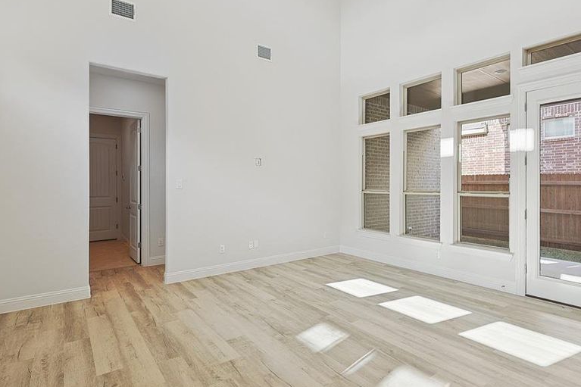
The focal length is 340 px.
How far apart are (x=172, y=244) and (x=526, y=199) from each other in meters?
4.39

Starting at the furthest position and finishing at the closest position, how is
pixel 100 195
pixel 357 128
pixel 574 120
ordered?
pixel 100 195 > pixel 357 128 > pixel 574 120

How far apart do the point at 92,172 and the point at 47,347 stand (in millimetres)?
5877

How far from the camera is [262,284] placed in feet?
14.9

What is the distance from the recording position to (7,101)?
363cm

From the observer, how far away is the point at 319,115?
6.11 meters

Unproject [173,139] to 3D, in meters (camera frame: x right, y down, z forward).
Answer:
(-1.56, -0.72, 4.65)

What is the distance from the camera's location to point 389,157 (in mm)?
5505

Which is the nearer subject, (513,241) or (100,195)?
(513,241)

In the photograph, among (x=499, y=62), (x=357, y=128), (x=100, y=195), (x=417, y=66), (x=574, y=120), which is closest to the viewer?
(x=574, y=120)

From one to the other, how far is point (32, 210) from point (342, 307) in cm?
346

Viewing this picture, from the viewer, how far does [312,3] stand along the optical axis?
593 cm

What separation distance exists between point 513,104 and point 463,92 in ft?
2.56

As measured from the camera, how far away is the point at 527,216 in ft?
12.4

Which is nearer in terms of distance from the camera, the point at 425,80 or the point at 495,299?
the point at 495,299

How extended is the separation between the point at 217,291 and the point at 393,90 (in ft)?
13.0

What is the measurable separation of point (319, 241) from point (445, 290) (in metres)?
2.50

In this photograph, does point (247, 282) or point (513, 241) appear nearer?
point (513, 241)

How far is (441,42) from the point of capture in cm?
468

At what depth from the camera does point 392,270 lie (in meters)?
5.07

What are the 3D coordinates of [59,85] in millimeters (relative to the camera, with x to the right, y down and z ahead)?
(-2554, -1204, 3883)

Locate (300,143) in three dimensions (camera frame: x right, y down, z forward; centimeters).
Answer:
(18, -87, 590)

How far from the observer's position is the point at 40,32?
3782 mm
